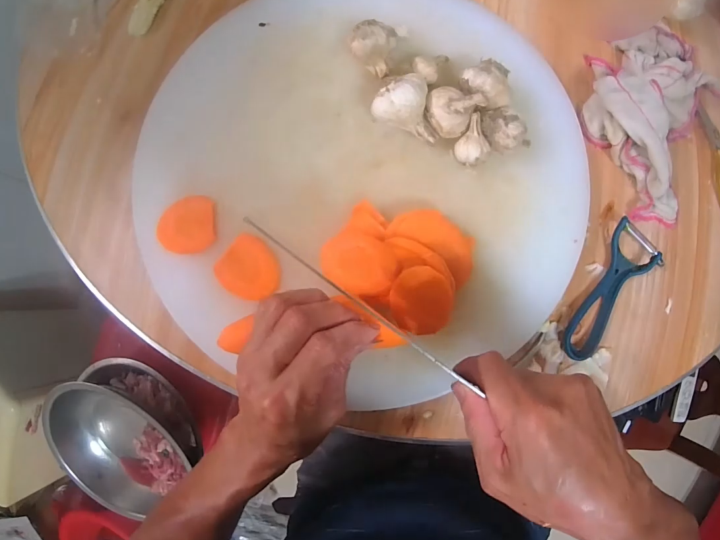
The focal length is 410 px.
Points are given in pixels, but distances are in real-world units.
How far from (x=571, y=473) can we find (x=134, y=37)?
23.13 inches

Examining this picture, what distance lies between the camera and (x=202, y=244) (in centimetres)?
32.8

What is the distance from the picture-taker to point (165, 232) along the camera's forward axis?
1.091ft

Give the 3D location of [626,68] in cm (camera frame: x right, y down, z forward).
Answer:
(30.0, -22.8, 34.4)

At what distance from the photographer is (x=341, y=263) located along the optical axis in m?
0.314

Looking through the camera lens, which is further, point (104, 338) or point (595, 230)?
point (104, 338)

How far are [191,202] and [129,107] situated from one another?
166 mm

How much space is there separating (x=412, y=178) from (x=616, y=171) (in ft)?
0.742

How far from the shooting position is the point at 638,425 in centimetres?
62.6

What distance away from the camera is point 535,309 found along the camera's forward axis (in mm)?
321

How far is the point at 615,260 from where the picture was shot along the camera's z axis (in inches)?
13.41

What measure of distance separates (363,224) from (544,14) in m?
0.341

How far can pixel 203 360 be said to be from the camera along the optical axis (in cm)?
34.7

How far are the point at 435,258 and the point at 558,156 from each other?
0.512ft

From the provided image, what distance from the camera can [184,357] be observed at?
355 mm

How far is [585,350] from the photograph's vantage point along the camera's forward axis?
331 mm

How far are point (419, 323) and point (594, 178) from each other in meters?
0.239

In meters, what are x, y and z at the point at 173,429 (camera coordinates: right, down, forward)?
(-0.291, 0.249, 0.552)

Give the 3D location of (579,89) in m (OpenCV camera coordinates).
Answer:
(0.236, -0.195, 0.360)

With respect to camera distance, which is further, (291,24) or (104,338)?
(104,338)
